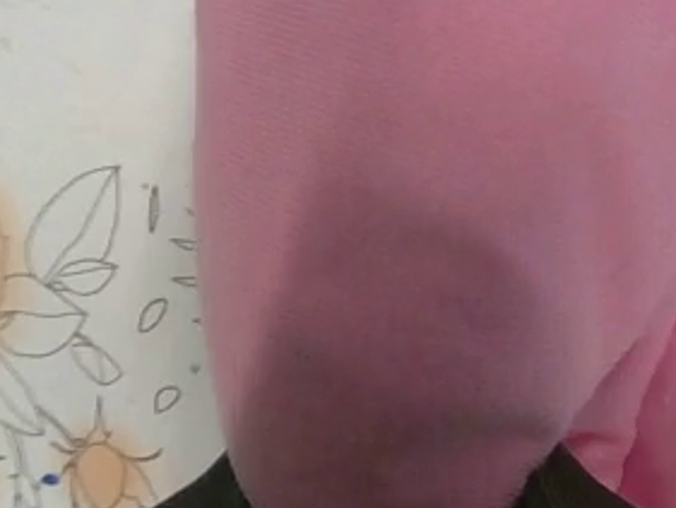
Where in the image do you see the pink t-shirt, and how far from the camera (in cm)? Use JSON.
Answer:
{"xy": [482, 78], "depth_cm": 11.1}

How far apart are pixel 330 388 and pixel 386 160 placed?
2.7 centimetres

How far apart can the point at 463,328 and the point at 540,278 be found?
1.2cm

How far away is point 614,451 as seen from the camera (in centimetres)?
14.5

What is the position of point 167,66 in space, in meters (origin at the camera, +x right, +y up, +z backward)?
(-0.028, 0.031, -0.162)

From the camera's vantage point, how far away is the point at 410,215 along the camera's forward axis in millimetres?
110

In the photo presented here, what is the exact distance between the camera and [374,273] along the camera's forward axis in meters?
0.110

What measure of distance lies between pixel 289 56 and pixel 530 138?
0.099 feet

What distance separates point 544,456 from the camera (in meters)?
0.116

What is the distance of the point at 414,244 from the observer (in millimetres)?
110

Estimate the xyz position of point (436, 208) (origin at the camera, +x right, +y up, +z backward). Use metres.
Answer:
(0.012, 0.005, -0.110)

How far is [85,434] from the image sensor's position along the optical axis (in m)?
0.178

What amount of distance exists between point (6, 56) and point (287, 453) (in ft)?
0.303

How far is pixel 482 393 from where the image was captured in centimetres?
11.1

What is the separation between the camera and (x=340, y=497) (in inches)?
4.30
